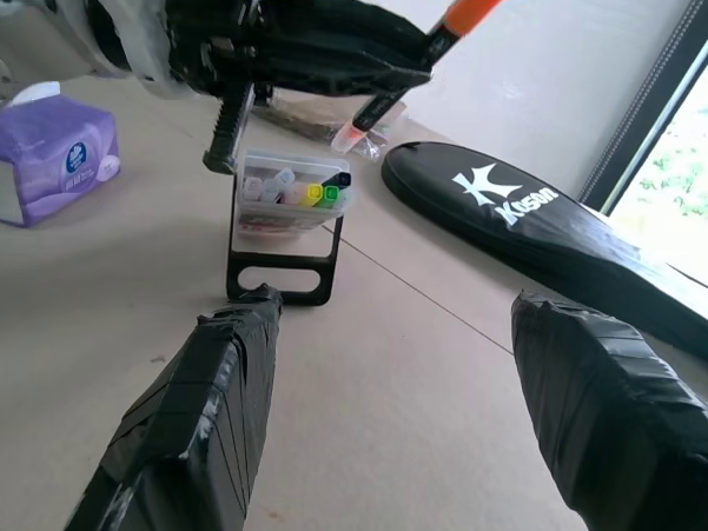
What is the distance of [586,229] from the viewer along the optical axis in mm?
446

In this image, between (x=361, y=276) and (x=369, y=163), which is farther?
(x=369, y=163)

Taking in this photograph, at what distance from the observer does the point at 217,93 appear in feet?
0.672

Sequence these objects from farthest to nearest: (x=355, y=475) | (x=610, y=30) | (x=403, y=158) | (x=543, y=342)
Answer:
(x=610, y=30)
(x=403, y=158)
(x=355, y=475)
(x=543, y=342)

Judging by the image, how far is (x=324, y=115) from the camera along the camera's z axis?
547mm

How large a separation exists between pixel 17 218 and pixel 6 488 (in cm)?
19.2

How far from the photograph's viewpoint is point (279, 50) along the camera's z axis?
184 mm

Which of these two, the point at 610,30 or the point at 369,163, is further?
the point at 610,30

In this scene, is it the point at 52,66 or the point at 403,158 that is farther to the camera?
the point at 403,158

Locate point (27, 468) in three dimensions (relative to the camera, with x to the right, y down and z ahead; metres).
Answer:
(-0.140, 0.087, 0.193)

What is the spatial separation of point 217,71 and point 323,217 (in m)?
0.111

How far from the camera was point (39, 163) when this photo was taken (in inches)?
12.04

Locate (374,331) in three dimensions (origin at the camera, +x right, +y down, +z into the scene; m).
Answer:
(0.014, 0.045, 0.313)

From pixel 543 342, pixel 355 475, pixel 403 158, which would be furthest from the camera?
pixel 403 158

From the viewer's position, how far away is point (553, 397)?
3.13 inches

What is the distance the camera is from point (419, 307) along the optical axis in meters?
0.346

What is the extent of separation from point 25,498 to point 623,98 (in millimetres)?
1034

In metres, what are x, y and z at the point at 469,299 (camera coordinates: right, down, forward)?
(0.092, 0.027, 0.370)

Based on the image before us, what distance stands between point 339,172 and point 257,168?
48mm

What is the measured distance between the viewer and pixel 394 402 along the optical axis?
26.8 centimetres

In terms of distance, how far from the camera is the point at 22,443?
201 mm

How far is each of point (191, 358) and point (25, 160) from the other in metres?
0.307

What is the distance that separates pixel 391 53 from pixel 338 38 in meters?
0.022
